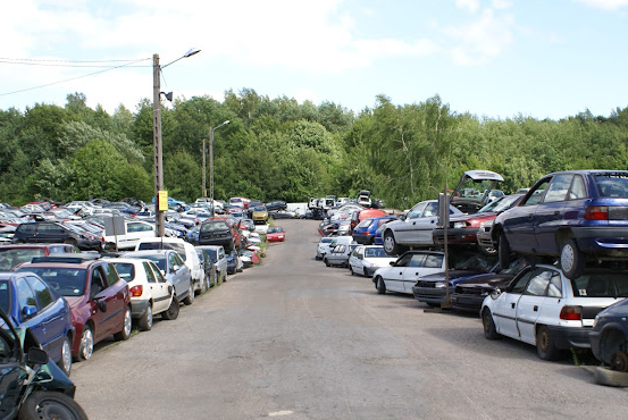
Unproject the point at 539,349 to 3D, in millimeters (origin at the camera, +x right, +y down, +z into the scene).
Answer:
(3406, 2096, 10936)

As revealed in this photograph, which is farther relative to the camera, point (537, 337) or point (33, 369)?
point (537, 337)

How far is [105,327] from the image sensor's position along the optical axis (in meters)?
12.6

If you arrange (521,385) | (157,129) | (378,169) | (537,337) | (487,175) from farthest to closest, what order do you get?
(378,169)
(157,129)
(487,175)
(537,337)
(521,385)

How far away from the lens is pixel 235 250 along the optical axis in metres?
38.8

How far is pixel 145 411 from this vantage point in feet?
26.3

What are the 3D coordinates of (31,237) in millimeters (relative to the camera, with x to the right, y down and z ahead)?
(-13759, 1362, 36192)

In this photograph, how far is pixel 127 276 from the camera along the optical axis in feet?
52.3

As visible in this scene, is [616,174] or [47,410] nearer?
[47,410]

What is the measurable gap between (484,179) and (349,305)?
192 inches

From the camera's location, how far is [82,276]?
488 inches

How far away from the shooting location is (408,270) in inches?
867

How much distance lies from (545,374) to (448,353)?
204 centimetres

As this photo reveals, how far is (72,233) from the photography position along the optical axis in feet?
119

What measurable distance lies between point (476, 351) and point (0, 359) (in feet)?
25.5

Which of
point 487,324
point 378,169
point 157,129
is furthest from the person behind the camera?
point 378,169

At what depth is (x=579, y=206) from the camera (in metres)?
10.9

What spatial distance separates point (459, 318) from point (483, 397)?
8.84 meters

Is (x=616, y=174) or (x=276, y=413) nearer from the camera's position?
(x=276, y=413)

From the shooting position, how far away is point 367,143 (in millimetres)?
77855

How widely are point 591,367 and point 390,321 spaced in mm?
6144

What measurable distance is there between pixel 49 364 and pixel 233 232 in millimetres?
32300

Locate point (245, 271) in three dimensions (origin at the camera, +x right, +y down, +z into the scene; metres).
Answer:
(-3.63, 3.31, 39.28)
